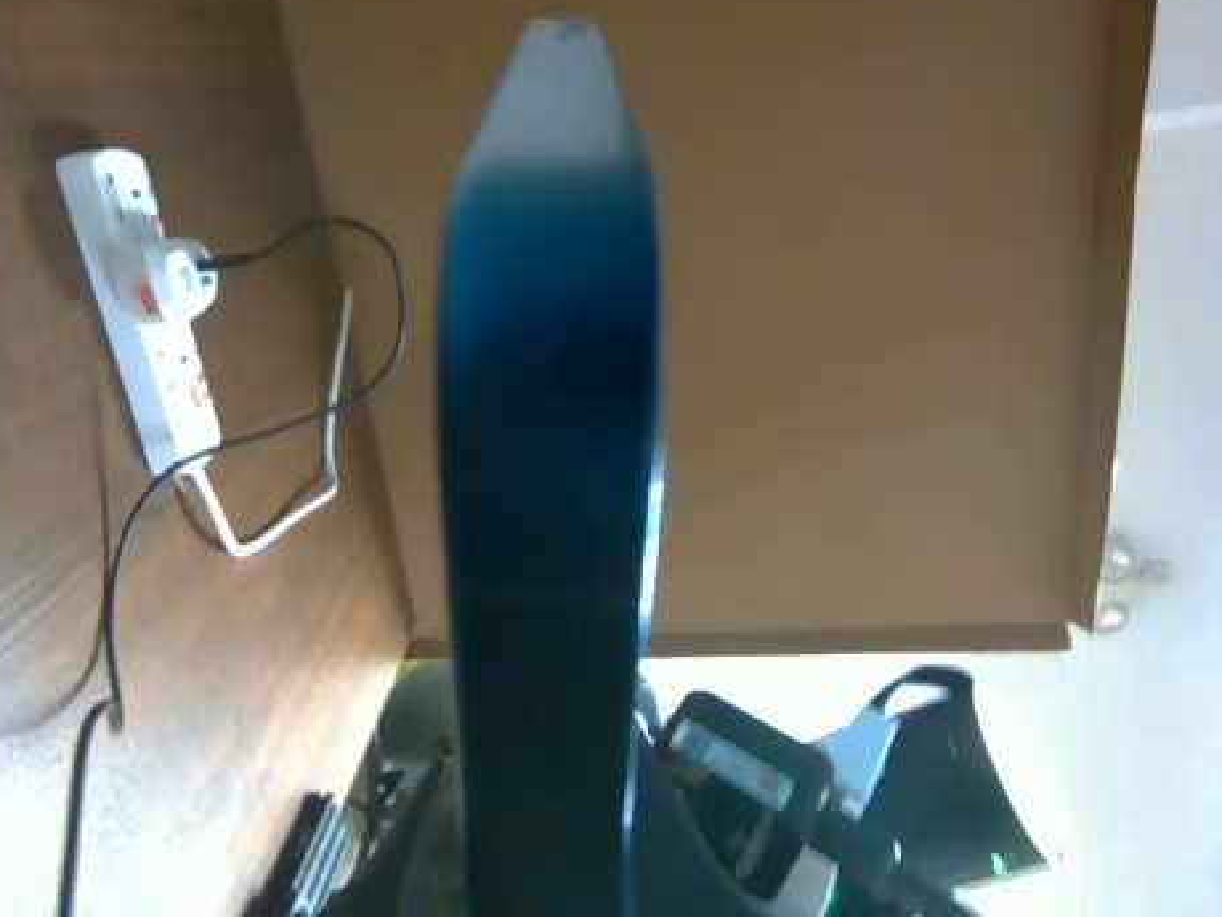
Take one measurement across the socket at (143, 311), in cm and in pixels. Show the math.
True size ≈ 19.6 cm
Endpoints: (96, 152), (187, 455)
Size in the image = √((187 - 96)² + (455 - 152)²) = 316 px
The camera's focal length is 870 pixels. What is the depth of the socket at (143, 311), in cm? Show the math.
Depth = focal length · true size / size in the image = 870 · 19.6 / 316 = 54.0 cm
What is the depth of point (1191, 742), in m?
2.690
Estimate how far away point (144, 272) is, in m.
0.510
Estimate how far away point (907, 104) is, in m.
0.799
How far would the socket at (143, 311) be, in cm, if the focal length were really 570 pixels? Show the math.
Depth = focal length · true size / size in the image = 570 · 19.6 / 316 = 35.4 cm
